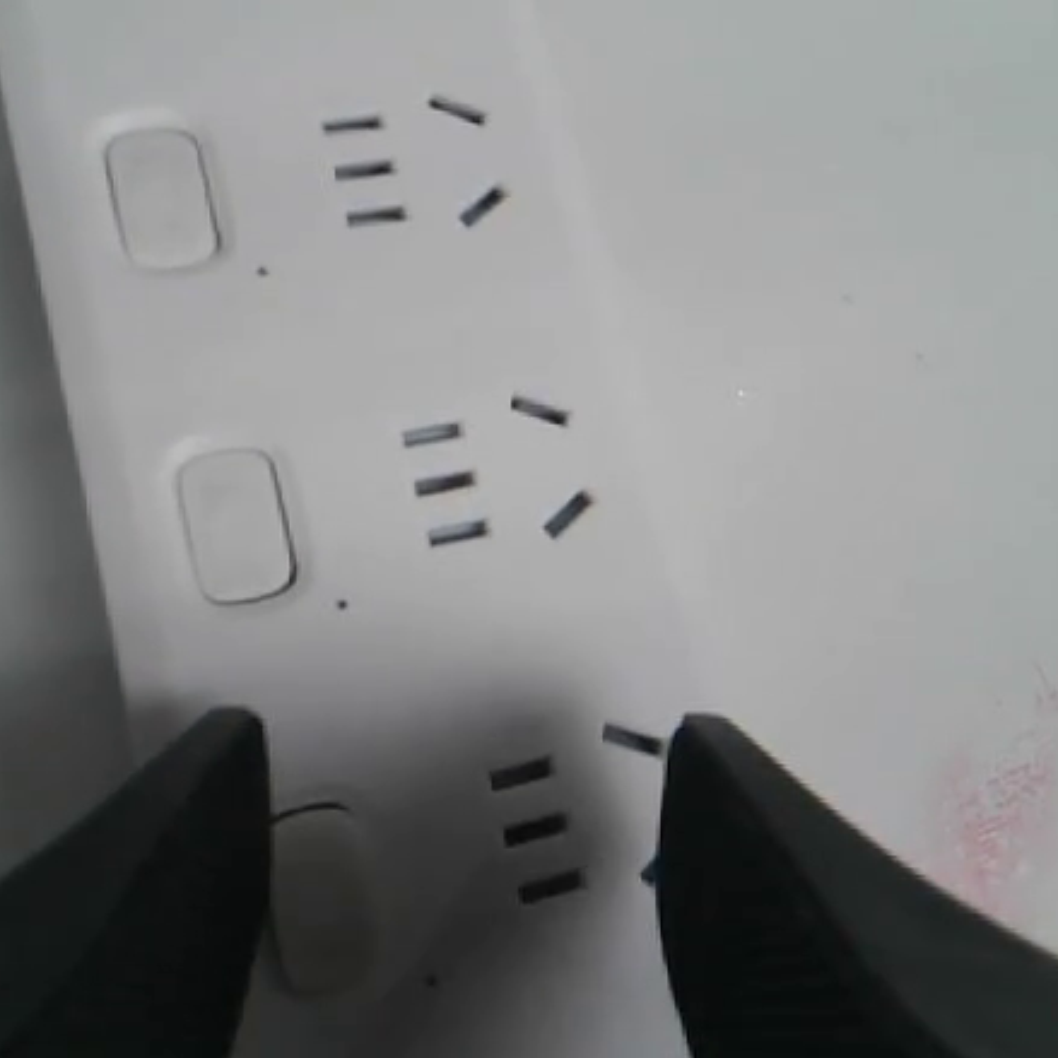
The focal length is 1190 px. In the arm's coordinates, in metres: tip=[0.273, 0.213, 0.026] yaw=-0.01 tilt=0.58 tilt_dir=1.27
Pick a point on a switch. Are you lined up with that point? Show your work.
Switch: at (314, 895)
Where the gripper would land: (442, 853)
Offset right in the image ≈ -0.015 m
Offset up in the image ≈ -0.004 m
Image right, in the arm's axes = (cos(yaw), sin(yaw)) = (cos(-0.01), sin(-0.01)) = (1.000, -0.010)
Image up, in the arm's axes = (-sin(yaw), cos(yaw)) = (0.010, 1.000)
Move = offset right × image right + offset up × image up = -0.015 × (1.000, -0.010) + (-0.004) × (0.010, 1.000) = (-0.015, -0.004) m
New position = tip + move = (0.273, 0.213) + (-0.015, -0.004) = (0.258, 0.209) m
Distance to move = √((-0.015)² + (-0.004)²) = 0.016 m
Lined up (within 0.02 m)? 0.016 < 0.02, so yes
